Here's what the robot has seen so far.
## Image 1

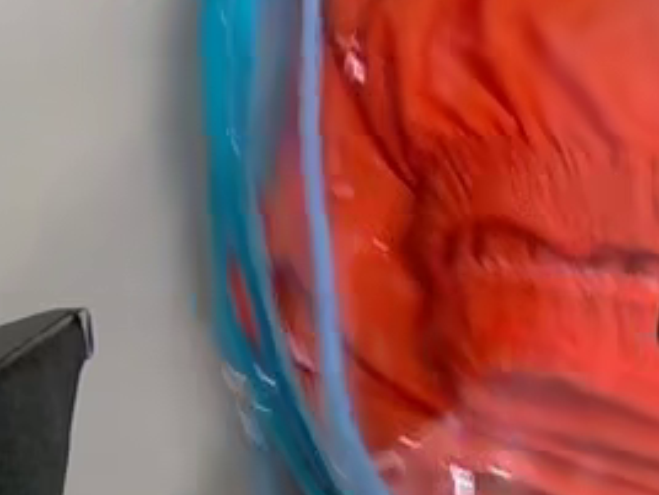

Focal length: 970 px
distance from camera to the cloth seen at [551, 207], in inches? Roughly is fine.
7 inches
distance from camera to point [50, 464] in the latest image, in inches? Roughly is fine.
4 inches
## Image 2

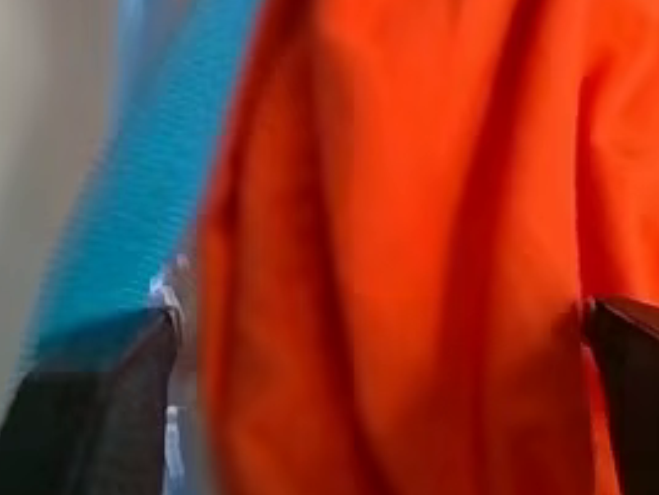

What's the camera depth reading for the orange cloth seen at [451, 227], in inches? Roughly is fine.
4 inches
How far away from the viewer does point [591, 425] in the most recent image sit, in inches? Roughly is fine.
4 inches
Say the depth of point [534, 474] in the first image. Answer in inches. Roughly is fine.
7 inches
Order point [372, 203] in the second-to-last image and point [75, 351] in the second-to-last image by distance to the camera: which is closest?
point [75, 351] in the second-to-last image
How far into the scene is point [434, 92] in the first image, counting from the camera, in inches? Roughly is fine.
7 inches
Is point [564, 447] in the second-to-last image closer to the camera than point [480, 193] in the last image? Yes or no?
no
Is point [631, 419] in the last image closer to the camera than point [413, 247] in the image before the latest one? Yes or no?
yes
